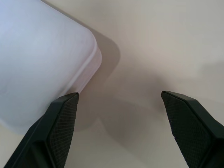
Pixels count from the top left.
What's the as-the-crow-flies distance from the white box at x=41, y=63 to the spot at pixel x=192, y=118? 9.4 cm.
Measure how far the spot at pixel x=124, y=80 and the spot at pixel x=68, y=147 are from each other. 6.3 cm.
Guess how far the spot at pixel x=25, y=122 is from the lens. 8.6 cm.
Estimate the depth separation of the white box at x=41, y=63 relative to the spot at pixel x=189, y=149. 2.2 cm.
distance the spot at pixel x=96, y=26 and the spot at pixel x=189, y=149 11.1 cm.
camera to the spot at pixel x=96, y=26 distance pls 12.0 cm.
Give me the depth of the spot at pixel x=90, y=52. 9.1 cm.
